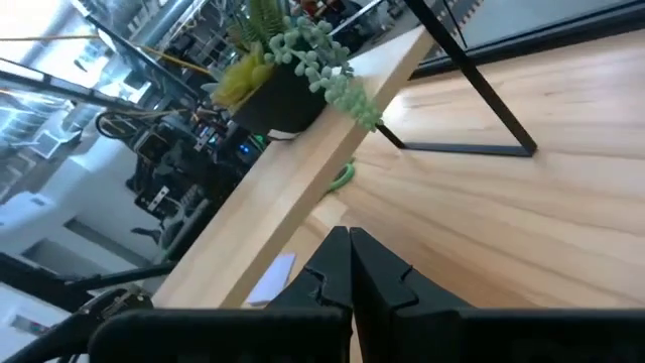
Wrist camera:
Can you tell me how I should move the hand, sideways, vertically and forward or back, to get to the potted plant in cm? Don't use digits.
Left by four centimetres / up by four centimetres / forward by nineteen centimetres
